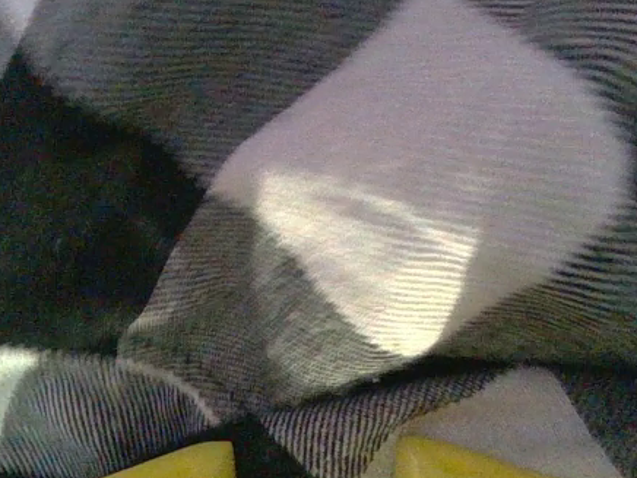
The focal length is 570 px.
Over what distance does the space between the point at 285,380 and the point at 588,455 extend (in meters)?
0.047

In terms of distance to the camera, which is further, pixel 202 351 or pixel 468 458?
pixel 202 351

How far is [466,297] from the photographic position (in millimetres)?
87

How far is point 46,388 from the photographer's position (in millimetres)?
97

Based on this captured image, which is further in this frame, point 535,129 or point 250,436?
point 250,436

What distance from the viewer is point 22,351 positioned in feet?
0.318

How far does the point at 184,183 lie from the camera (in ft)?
0.310

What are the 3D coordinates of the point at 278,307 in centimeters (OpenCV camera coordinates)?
(-0.7, 1.1, 9.4)

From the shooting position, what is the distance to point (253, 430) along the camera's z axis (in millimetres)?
98

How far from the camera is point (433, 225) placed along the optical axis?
0.084 meters

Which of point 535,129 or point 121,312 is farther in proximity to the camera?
point 121,312

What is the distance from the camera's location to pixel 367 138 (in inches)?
3.32

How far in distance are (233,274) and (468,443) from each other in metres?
0.046

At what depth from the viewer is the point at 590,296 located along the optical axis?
0.268ft

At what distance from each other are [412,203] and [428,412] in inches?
1.32

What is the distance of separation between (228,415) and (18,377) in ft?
0.122

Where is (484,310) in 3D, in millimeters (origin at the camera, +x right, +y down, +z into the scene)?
(26, 11, 88)

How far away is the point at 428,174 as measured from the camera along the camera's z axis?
82 mm

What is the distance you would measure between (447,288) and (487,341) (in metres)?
0.012

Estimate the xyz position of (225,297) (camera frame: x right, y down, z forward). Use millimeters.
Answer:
(-16, 10, 97)
